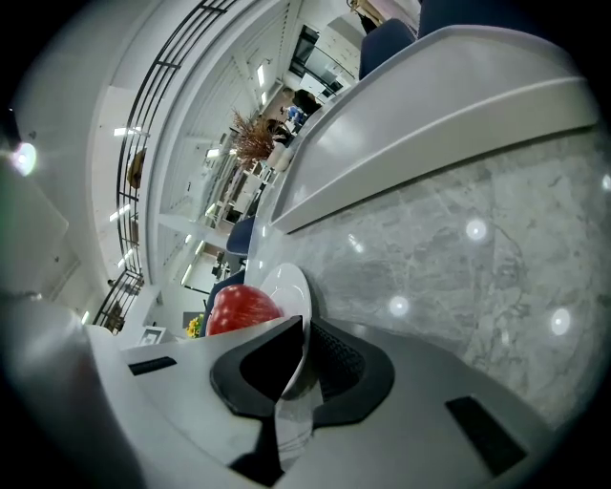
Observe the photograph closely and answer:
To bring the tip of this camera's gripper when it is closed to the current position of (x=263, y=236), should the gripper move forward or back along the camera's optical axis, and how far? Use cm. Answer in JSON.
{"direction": "forward", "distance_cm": 28.8}

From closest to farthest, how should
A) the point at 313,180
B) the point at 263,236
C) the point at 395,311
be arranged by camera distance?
the point at 395,311
the point at 313,180
the point at 263,236

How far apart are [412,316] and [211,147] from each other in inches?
188.55

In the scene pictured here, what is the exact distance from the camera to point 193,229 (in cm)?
245.1

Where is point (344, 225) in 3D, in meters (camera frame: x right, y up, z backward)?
(0.033, 0.020, -0.122)

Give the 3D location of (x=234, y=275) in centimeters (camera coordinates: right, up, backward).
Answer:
(-27.9, -10.5, -51.9)

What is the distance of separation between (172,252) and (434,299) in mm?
5943

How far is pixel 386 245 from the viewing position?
0.082 meters

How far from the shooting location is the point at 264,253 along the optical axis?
12.36 inches

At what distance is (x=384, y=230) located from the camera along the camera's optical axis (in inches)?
3.40

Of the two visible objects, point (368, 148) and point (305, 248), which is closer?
point (368, 148)

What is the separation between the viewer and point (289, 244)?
8.43 inches

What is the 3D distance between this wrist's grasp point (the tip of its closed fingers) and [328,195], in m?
0.103

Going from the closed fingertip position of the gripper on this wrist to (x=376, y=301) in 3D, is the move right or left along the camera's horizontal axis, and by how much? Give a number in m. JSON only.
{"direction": "right", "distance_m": 0.047}

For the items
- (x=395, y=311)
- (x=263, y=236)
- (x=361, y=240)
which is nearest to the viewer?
(x=395, y=311)

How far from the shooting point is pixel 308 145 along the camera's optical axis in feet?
0.973

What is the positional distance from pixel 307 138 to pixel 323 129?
4.9cm

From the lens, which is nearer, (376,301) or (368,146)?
(376,301)

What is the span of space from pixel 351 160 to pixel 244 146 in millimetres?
484

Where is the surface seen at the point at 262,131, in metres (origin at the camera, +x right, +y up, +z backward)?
(-0.155, 0.407, -0.409)

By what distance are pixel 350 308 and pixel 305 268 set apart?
0.071m

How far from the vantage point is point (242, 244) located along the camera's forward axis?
2.208 ft

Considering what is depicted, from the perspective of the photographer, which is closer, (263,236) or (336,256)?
(336,256)

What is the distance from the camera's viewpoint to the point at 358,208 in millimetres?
114

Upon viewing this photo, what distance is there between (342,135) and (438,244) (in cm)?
20.2

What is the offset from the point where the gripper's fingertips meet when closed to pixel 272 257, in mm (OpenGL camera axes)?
(-55, 36, -153)

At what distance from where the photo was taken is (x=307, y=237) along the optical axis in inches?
6.74
